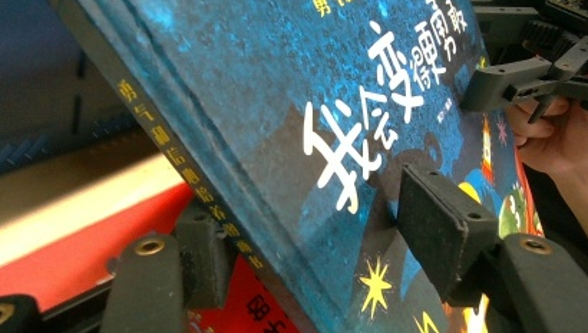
measured depth of the point at [92, 145]	0.170 metres
the point at [324, 322] depth value	0.072 metres
the point at [3, 160] camera depth	0.135 metres
the point at [313, 68] depth from viewpoint	0.083 metres
